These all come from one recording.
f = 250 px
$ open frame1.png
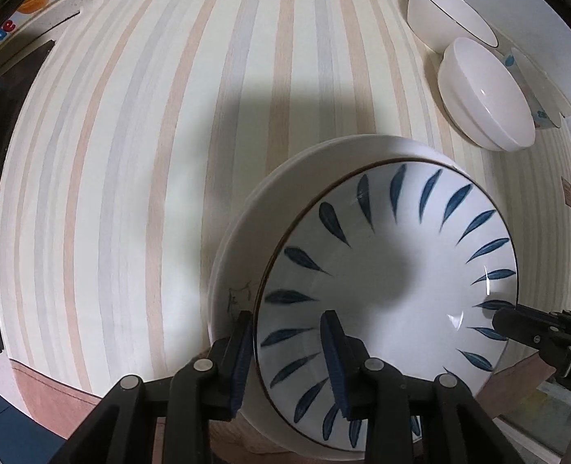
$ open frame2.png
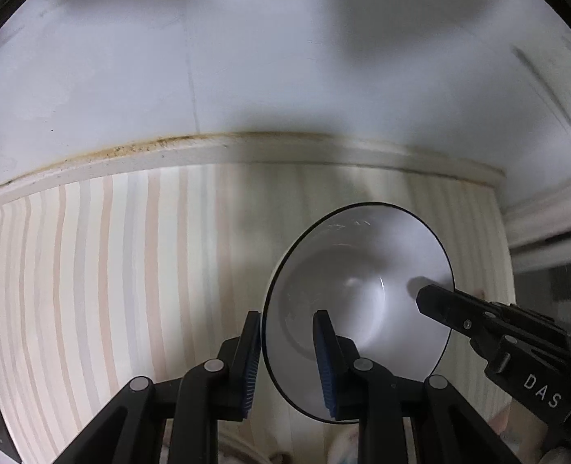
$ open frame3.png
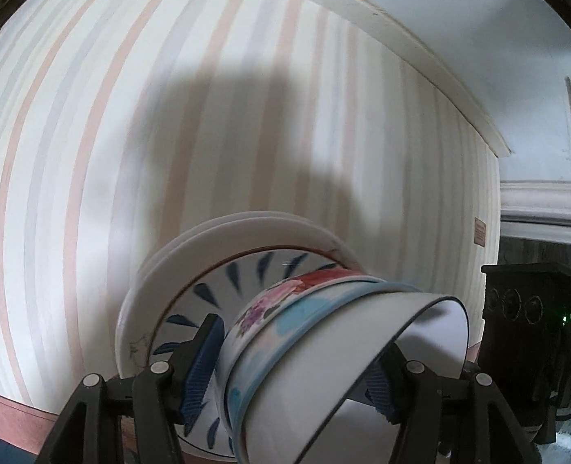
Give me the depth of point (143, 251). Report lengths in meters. Roughly 0.179 metres
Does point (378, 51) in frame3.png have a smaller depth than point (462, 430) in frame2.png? No
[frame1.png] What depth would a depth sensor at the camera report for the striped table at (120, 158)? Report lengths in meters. Roughly 0.153 metres
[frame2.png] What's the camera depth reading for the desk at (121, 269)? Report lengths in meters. Roughly 0.232 metres
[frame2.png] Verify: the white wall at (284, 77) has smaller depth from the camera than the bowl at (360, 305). No
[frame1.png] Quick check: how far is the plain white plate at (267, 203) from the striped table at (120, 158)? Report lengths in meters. Roughly 0.132 metres
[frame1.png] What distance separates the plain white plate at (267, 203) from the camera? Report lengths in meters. Roughly 0.105 metres
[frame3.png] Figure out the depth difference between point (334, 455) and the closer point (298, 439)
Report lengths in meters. Roughly 0.042 metres
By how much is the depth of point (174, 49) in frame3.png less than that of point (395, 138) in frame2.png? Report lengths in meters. 0.128 metres
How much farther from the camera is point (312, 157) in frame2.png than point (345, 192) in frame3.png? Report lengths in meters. 0.048 metres
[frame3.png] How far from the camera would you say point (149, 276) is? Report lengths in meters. Roughly 0.134 metres
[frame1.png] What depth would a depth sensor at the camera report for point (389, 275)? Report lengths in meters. Roughly 0.138 metres
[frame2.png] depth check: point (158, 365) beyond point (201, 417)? Yes
